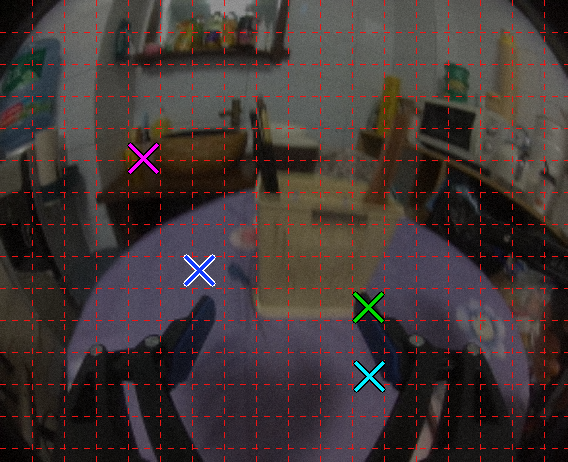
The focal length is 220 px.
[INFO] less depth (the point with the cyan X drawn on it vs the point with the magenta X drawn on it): The point with the cyan X drawn on it
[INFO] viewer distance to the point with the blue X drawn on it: 306 millimeters
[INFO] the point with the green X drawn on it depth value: 95 millimeters
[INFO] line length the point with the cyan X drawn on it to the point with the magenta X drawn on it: 1081 millimeters
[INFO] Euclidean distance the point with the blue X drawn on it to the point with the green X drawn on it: 270 millimeters
